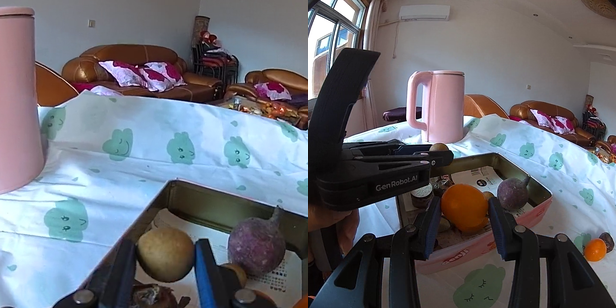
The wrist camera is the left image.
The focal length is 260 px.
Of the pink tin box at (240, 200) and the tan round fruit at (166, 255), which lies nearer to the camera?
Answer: That's the tan round fruit.
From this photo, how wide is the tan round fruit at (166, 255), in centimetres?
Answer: Roughly 2.7 cm.
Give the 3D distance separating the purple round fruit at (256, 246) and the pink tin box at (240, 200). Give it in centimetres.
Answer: Approximately 5.7 cm.
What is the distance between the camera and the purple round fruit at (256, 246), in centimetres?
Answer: The camera is 19.1 cm from the purple round fruit at (256, 246).
